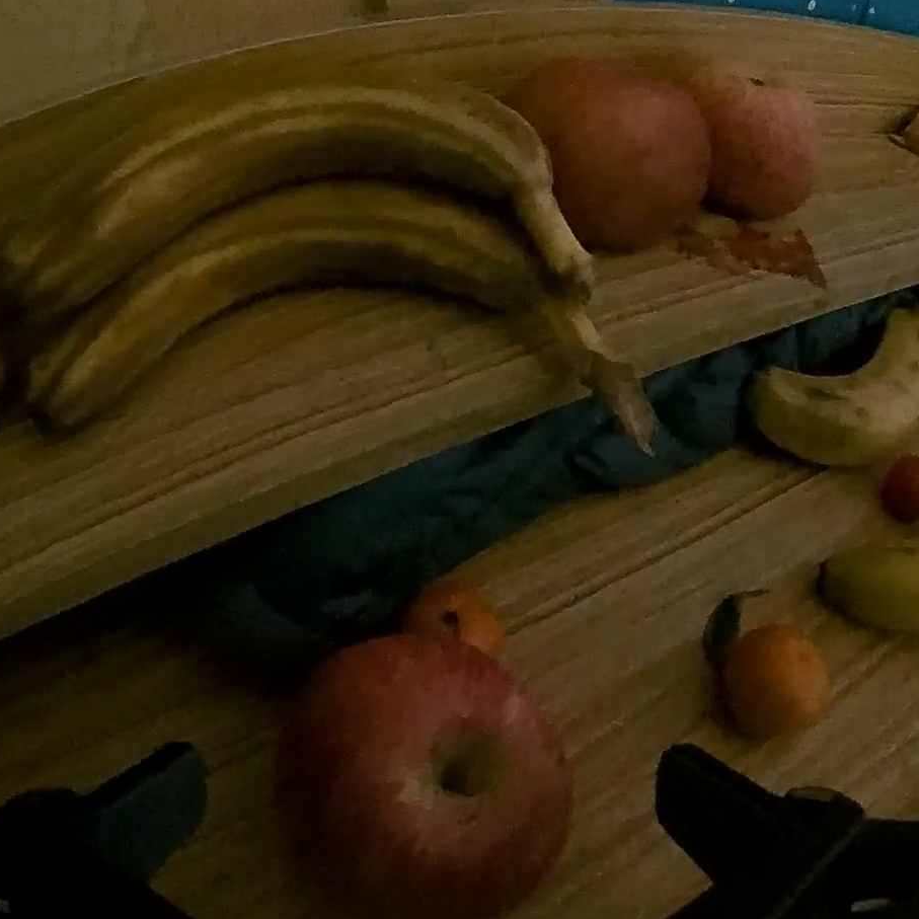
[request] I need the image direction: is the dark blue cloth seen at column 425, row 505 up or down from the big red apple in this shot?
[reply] Up
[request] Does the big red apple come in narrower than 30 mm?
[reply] No
